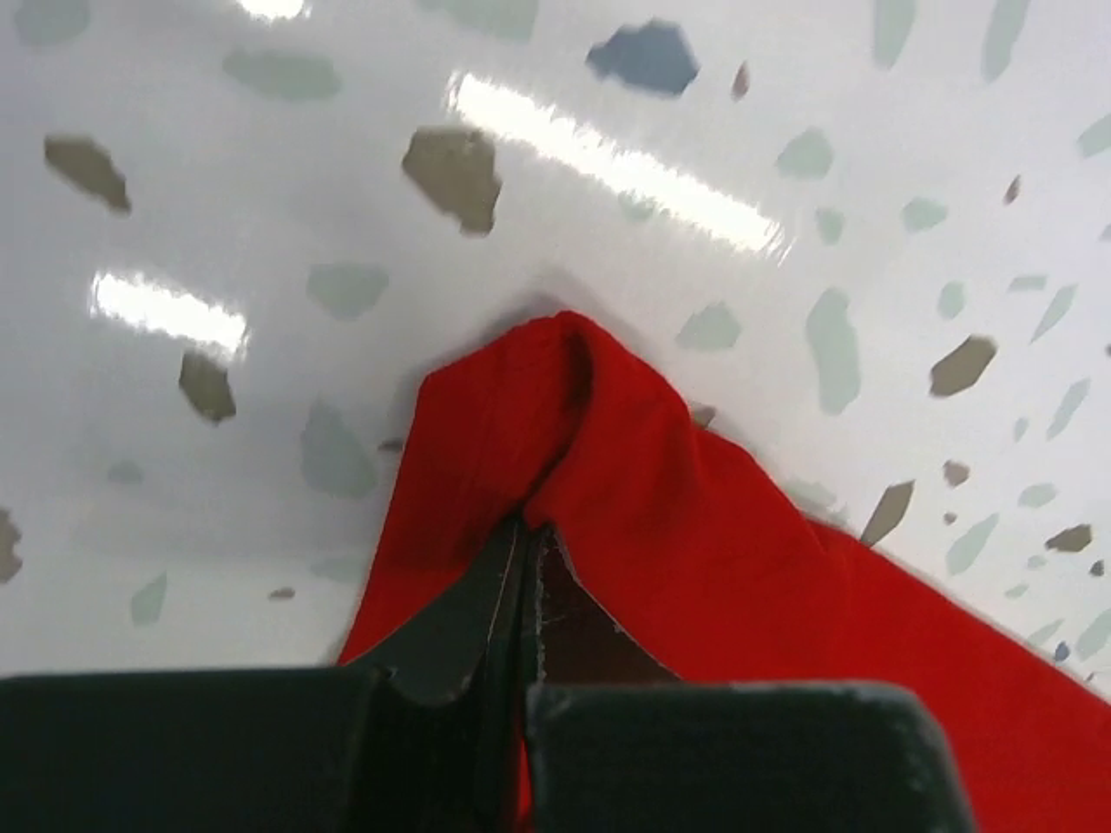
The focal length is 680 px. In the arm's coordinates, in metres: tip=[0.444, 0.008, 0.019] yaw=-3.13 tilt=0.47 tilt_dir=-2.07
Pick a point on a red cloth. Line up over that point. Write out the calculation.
Red cloth: at (552, 424)
Where the gripper would land: (525, 522)
Offset right in the picture: about 0.005 m
Offset up in the picture: about 0.026 m
Picture right, in the arm's axes = (cos(yaw), sin(yaw)) = (cos(-3.13), sin(-3.13)) = (-1.000, -0.012)
Picture up, in the arm's axes = (-sin(yaw), cos(yaw)) = (0.012, -1.000)
Move = offset right * picture right + offset up * picture up = 0.005 * (-1.000, -0.012) + 0.026 * (0.012, -1.000) = (-0.005, -0.026) m
New position = tip + move = (0.444, 0.008) + (-0.005, -0.026) = (0.439, -0.018) m
Length of the move = sqrt((-0.005)^2 + (-0.026)^2) = 0.026 m
Lined up to begin with (within 0.02 m)? 0.026 >= 0.02, so no
